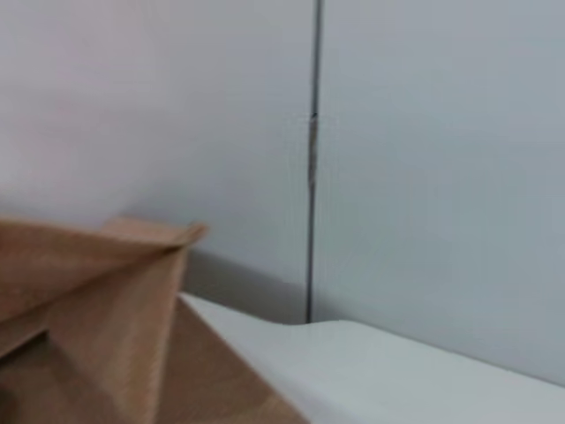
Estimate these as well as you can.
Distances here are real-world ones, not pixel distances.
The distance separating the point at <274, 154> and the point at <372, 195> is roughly 0.07 metres.
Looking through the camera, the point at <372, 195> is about 0.32 metres away.
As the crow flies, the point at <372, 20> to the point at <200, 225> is 0.20 metres.
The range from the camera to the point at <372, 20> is 0.26 metres.
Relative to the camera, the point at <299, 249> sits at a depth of 0.37 metres.
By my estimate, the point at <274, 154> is 0.33 metres from the camera.
